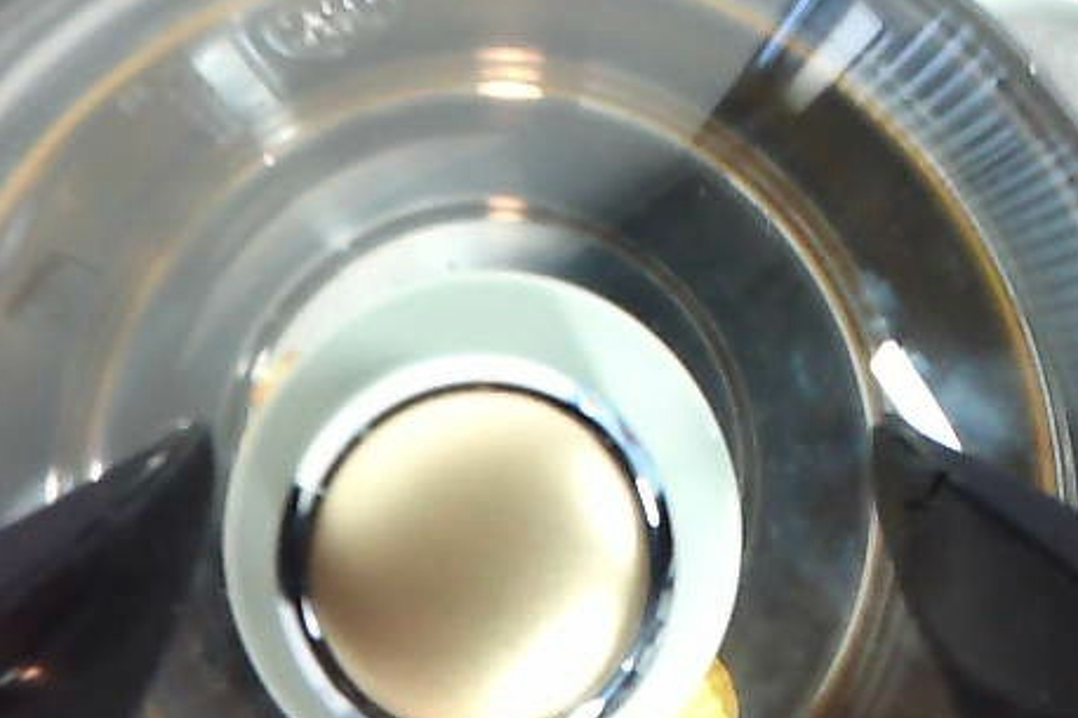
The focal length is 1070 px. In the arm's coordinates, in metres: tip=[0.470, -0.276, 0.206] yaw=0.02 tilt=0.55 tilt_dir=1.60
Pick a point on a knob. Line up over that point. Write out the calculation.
Knob: pixel (474, 556)
Spot straight below the gripper: (544, 455)
Gap right in the picture ≈ -0.008 m
Gap up in the picture ≈ -0.012 m
Picture right, in the arm's axes = (cos(yaw), sin(yaw)) = (cos(0.02), sin(0.02)) = (1.000, 0.020)
Picture up, in the arm's axes = (-sin(yaw), cos(yaw)) = (-0.020, 1.000)
Move = gap right * picture right + gap up * picture up = -0.008 * (1.000, 0.020) + (-0.012) * (-0.020, 1.000) = (-0.008, -0.012) m
New position = tip + move = (0.470, -0.276) + (-0.008, -0.012) = (0.462, -0.288) m
Length of the move = sqrt((-0.008)^2 + (-0.012)^2) = 0.014 m
Lined up already (within 0.02 m)? 0.014 < 0.02, so yes
